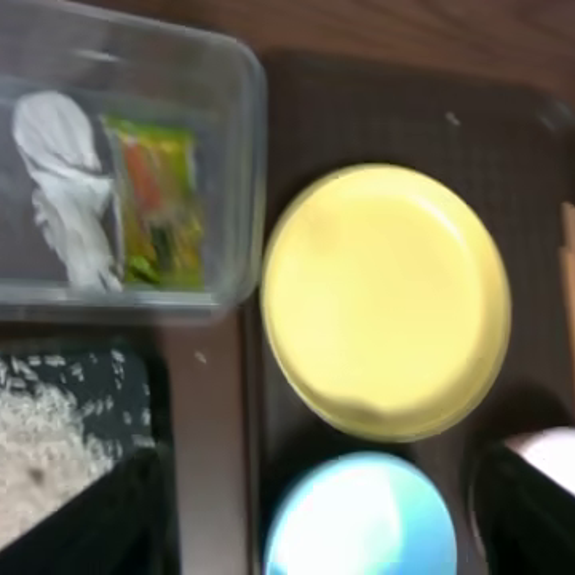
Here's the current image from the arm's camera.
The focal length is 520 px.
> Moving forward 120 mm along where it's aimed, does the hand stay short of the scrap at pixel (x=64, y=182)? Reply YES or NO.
YES.
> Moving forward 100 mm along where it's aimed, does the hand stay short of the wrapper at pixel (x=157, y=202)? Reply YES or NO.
YES.
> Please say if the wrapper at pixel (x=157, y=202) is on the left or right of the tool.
left
